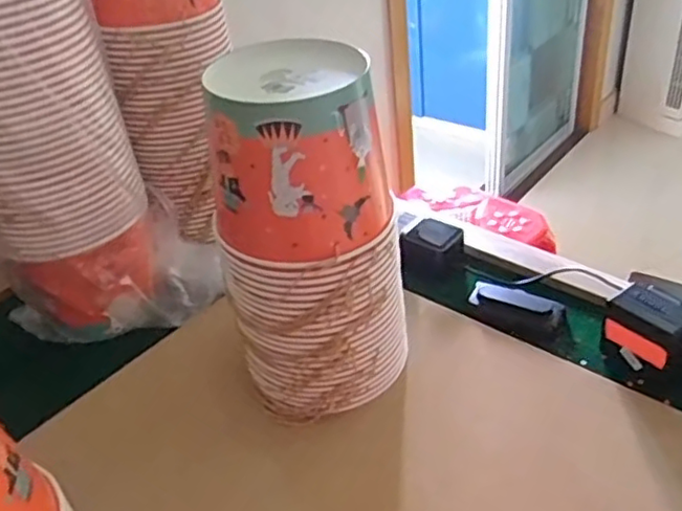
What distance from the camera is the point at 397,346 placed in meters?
0.658

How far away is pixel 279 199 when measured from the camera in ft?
1.658

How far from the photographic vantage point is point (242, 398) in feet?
2.261

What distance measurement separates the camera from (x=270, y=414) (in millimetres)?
650

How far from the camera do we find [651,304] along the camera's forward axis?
620 millimetres

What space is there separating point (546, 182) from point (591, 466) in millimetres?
2171

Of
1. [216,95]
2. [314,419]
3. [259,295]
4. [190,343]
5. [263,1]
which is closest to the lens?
[216,95]

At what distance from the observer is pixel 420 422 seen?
59.7 centimetres

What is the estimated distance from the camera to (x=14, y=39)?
57.2 centimetres

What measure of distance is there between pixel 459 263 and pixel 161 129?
1.249 feet

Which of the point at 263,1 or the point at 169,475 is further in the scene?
the point at 263,1

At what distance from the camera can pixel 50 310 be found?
0.745 meters

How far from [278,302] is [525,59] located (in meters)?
1.899

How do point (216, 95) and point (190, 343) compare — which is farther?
point (190, 343)

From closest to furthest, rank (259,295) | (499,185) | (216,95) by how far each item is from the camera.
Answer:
(216,95) < (259,295) < (499,185)

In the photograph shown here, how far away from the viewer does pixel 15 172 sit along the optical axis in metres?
0.621

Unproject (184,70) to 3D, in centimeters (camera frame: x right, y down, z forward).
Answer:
(-17.0, -20.2, 73.5)

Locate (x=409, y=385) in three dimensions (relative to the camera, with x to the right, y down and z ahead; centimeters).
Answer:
(6.5, 12.5, 63.0)

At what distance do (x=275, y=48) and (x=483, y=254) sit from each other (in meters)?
0.381

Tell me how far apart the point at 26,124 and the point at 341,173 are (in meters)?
0.298

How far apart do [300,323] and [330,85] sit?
203 millimetres

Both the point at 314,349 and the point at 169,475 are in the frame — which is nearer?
the point at 314,349

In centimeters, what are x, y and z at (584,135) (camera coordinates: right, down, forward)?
(98.6, -48.7, 264.1)
